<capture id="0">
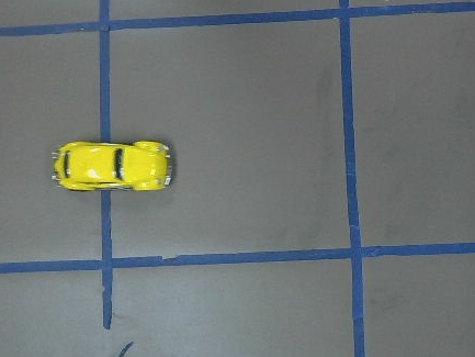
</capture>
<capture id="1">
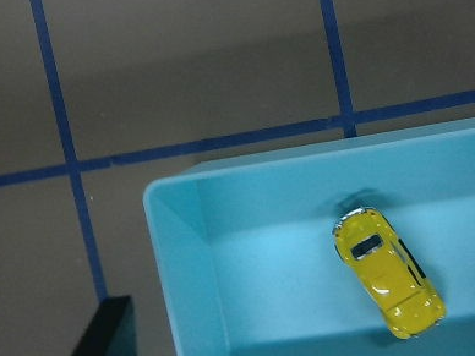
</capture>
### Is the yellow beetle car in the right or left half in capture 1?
right

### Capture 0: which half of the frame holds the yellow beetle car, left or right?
left

